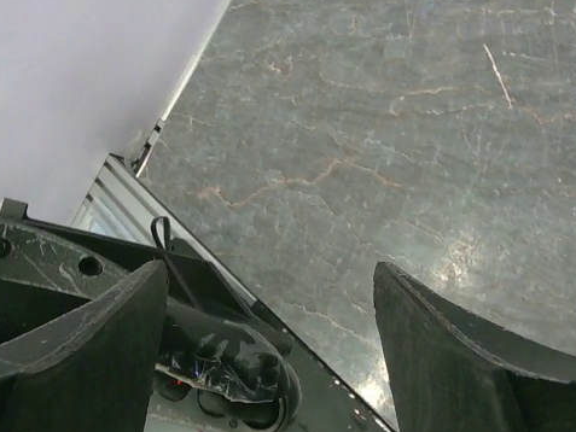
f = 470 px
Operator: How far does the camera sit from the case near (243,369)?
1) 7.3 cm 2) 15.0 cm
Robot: 2) 15.0 cm
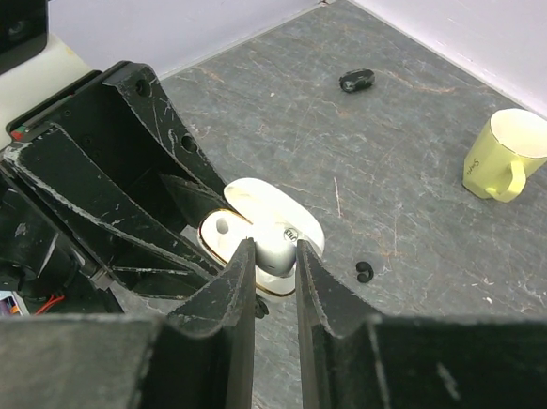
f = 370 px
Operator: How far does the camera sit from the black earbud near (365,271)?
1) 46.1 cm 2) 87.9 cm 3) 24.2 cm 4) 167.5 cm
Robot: 1) 46.1 cm
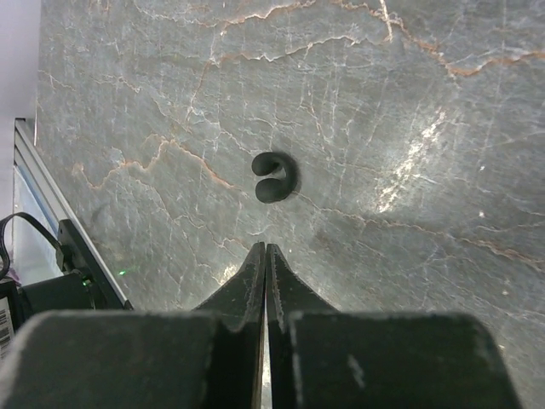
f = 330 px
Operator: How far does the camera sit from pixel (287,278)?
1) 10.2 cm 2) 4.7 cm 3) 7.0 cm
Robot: 1) 10.2 cm
